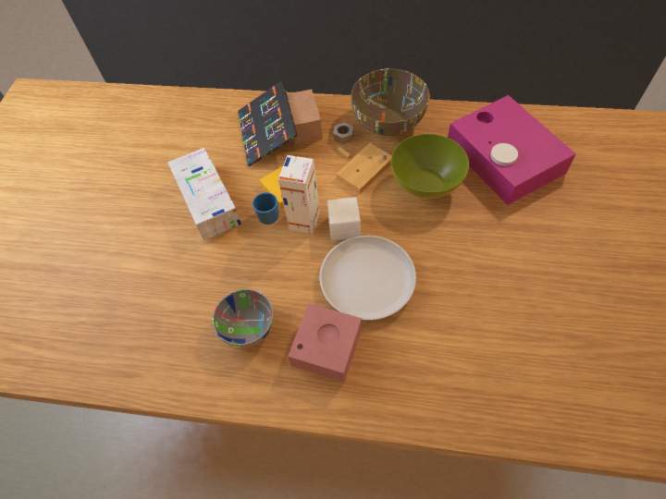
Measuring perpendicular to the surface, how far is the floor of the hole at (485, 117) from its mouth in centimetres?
1.6

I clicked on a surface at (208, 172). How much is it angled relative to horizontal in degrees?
0

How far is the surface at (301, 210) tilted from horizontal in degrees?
90

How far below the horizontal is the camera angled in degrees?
58

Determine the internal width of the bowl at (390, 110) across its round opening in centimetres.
15.1

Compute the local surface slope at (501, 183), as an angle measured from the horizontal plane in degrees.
90

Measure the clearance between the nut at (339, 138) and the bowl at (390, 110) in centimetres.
1.6

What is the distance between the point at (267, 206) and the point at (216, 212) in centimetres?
10.2

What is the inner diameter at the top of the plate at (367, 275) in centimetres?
15.6

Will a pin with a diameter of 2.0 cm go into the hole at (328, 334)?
yes

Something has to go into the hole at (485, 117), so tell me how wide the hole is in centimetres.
3.2

